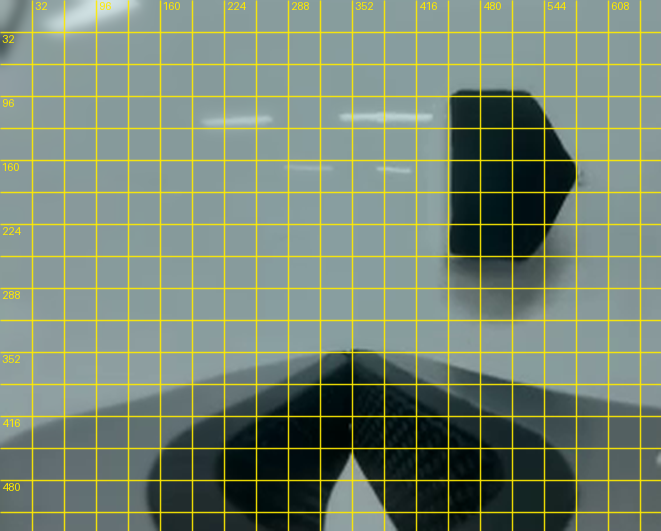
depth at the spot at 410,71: 233 millimetres
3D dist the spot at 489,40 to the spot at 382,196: 156 millimetres
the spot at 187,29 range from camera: 258 millimetres
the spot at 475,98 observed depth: 214 millimetres
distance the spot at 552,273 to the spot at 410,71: 184 millimetres
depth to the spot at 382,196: 240 millimetres
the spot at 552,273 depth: 225 millimetres
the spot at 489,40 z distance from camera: 223 millimetres
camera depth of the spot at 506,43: 221 millimetres
